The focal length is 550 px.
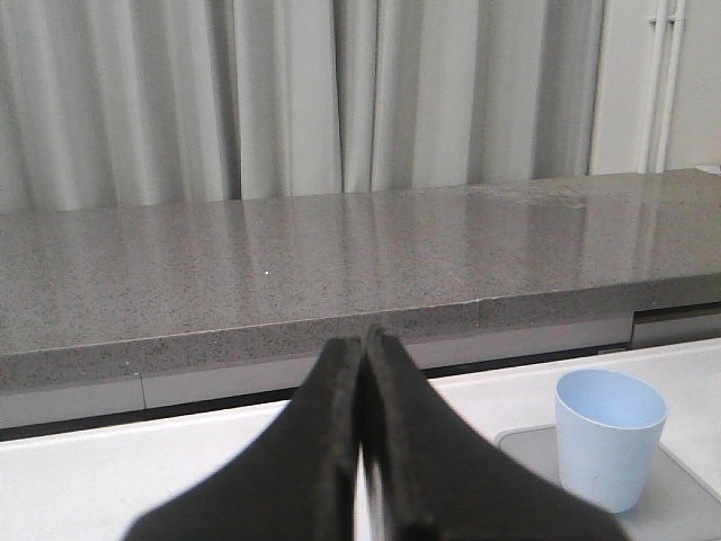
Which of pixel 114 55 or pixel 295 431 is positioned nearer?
pixel 295 431

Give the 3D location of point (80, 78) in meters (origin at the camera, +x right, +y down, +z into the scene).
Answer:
(-0.526, -0.313, 1.043)

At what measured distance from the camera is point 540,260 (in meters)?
0.745

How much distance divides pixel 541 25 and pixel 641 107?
1.073 ft

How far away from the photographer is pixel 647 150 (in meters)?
1.314

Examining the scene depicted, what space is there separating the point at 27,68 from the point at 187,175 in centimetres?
33.2

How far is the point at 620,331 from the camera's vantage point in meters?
0.704

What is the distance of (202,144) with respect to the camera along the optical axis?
1.111 metres

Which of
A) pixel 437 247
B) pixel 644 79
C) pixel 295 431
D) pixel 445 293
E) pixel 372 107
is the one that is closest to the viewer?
pixel 295 431

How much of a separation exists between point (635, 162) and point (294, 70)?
0.839m

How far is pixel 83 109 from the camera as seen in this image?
41.73 inches

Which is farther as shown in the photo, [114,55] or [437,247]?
[114,55]

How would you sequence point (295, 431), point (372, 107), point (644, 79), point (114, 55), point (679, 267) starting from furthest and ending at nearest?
point (644, 79) → point (372, 107) → point (114, 55) → point (679, 267) → point (295, 431)

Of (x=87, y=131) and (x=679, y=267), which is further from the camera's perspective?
(x=87, y=131)

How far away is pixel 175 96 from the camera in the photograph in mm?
1090

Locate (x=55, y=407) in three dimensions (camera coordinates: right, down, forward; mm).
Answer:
(-312, 165, 569)

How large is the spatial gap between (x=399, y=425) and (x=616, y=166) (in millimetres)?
1404

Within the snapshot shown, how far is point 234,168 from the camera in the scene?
1.159m

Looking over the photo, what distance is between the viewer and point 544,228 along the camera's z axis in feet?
2.944

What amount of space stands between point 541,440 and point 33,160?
103.8cm

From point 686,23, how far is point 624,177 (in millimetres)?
362

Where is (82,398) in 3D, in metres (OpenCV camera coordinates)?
(-0.285, 0.157, 0.571)

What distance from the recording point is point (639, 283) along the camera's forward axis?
2.196 feet
